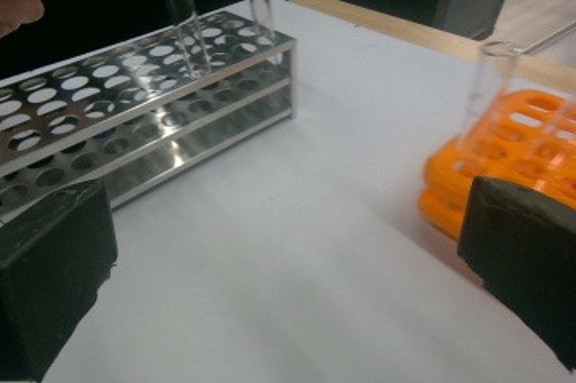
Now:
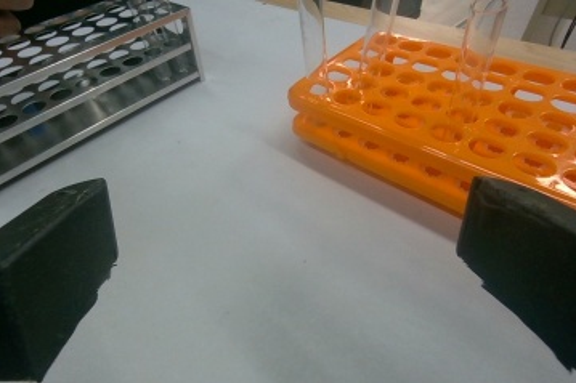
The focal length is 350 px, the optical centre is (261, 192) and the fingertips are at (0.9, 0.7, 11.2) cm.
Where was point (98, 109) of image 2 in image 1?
[179, 149]
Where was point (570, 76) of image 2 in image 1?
out of view
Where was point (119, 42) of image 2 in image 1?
[214, 79]
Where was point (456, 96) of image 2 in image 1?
out of view
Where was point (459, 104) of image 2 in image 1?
out of view
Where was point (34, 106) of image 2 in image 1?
[115, 145]
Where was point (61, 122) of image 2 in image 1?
[141, 163]
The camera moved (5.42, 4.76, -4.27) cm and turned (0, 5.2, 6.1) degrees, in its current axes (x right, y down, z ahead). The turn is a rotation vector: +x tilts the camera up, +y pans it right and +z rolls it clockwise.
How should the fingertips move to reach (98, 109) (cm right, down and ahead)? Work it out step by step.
Same point in image 1: (179, 149)
Lens distortion: small
With the camera's turn undone = (179, 149) rotated by (0, -5.2, -6.1) degrees = (140, 159)
Disparity in y = 159 − 109 = 50 px
Pixels from centre = 159 − 192 = -33 px
Depth = (focal length × move down − pixels from centre × move ahead) ÷ disparity = (350 × 4.76 − (-33) × (-4.27)) ÷ 50 = (1666 − 140.91) ÷ 50 = 1525.09 ÷ 50 = 30.5 cm
Right of the camera = (x − centre x) × depth ÷ focal length = (98 − 261) × 30.5 ÷ 350 = -14.2 cm
Down from the camera = (y − centre y) × depth ÷ focal length = (109 − 192) × 30.5 ÷ 350 = -7.2 cm
Offset = (right, down, depth) − fingertips = (-14.2, -7.2, 30.5) − (0.9, 0.7, 11.2) = (-15.1, -7.9, 19.3) cm
Would the fingertips close on that exact spot? no
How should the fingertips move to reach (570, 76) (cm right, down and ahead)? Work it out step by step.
Same point in image 1: out of view, so can't triangulate
Estimated depth ≈ 22.8 cm
Right of the camera ≈ 20.3 cm
Down from the camera ≈ -7.6 cm
Offset = (right, down, depth) − fingertips = (20.3, -7.6, 22.8) − (0.9, 0.7, 11.2) = (19.4, -8.3, 11.6) cm
Would the fingertips close on that exact spot? no
